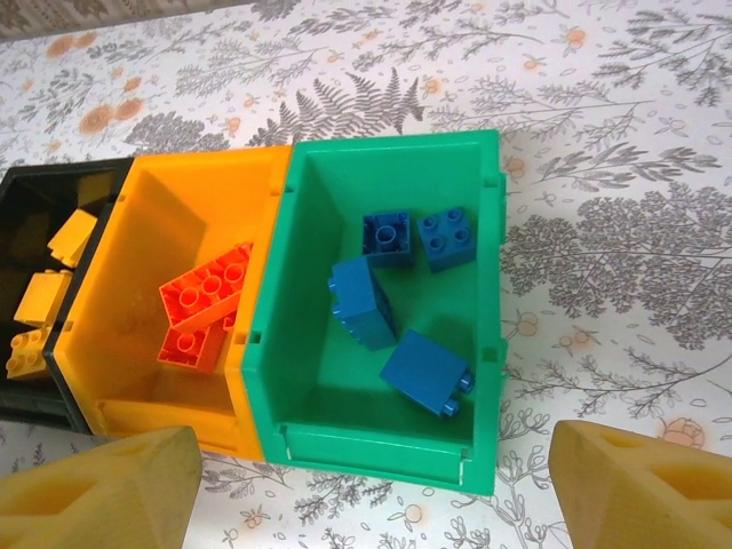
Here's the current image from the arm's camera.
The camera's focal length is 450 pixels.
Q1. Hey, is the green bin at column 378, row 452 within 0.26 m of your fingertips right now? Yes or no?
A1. Yes

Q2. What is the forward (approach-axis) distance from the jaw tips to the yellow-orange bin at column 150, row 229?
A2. 22 cm

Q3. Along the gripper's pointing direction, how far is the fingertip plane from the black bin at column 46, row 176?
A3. 26 cm

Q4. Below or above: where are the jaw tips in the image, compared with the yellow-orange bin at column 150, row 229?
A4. Below

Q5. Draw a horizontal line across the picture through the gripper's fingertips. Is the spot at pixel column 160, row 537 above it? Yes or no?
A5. No

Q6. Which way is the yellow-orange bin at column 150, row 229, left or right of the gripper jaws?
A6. Left

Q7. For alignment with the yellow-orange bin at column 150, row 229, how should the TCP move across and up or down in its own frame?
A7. Left 15 cm / down 3 cm

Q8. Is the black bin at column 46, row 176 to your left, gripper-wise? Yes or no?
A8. Yes

